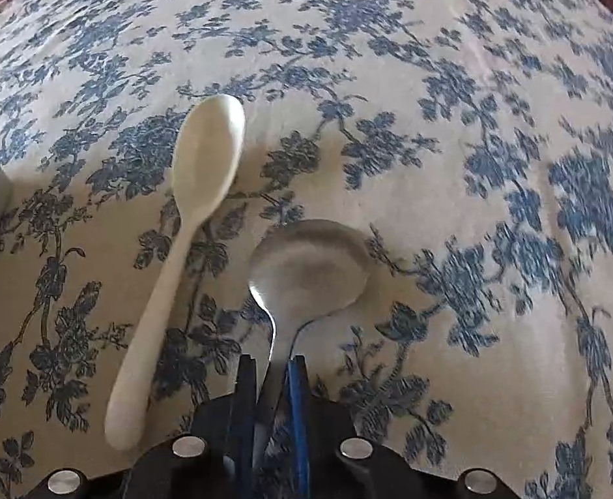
Between point (549,179) and point (526,392), the lens is nearest to point (526,392).
The distance from point (549,179) to point (32,18) is 58 cm.
When point (33,181) and point (490,365) are compared by distance to the camera, the closer is point (490,365).
Of point (217,216) and point (32,18), the shallower in depth is point (217,216).
